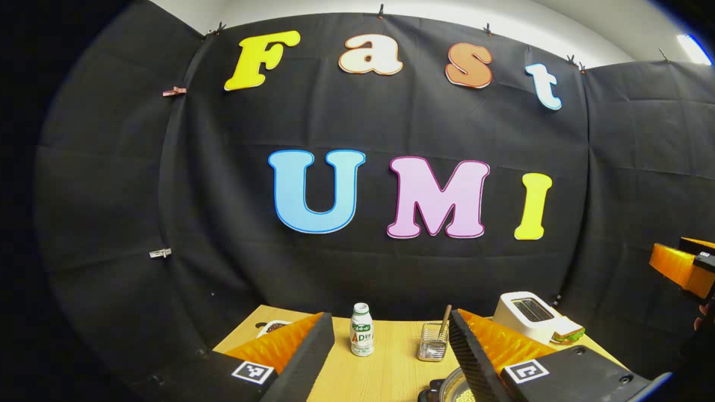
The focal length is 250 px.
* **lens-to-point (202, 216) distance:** 0.811 m
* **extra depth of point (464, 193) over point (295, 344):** 0.657 m
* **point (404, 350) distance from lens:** 0.561 m
